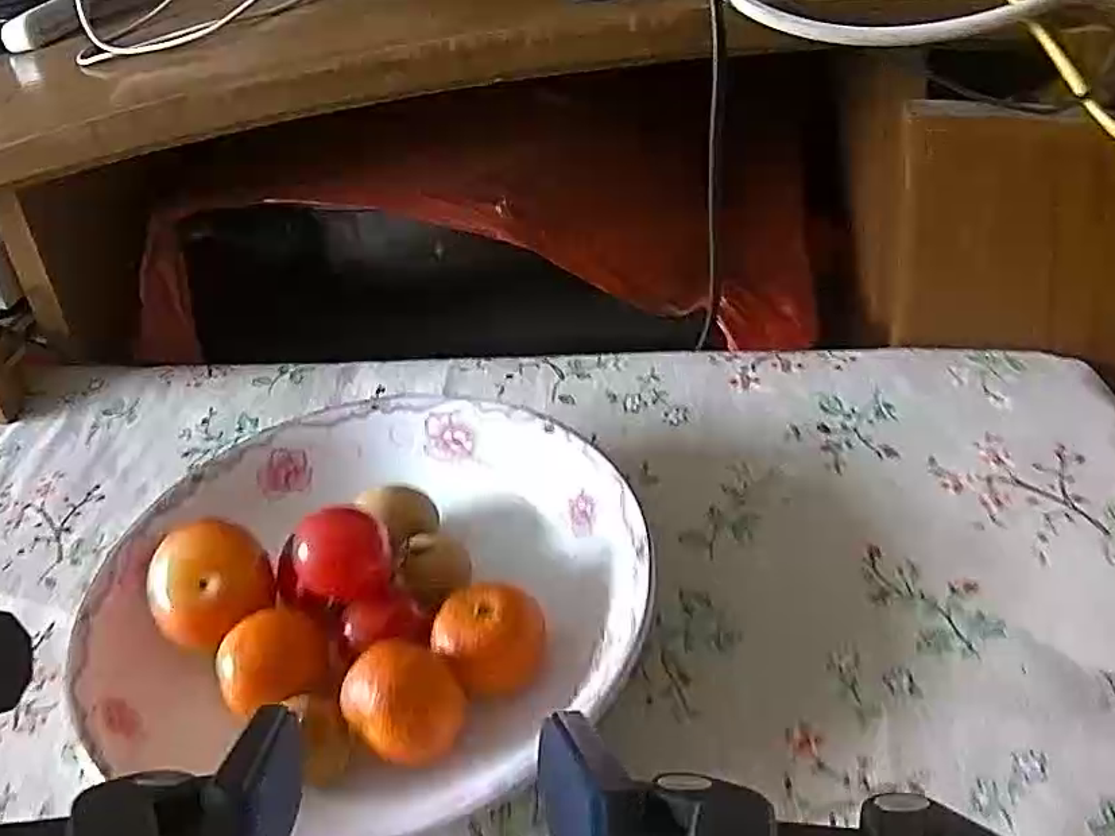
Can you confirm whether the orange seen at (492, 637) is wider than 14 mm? yes
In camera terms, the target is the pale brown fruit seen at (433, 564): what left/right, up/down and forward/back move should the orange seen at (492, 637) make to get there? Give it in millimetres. left 16 mm, up 18 mm, forward 31 mm
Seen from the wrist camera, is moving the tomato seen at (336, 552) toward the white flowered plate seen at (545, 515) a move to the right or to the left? right
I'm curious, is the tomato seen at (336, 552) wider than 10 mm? yes
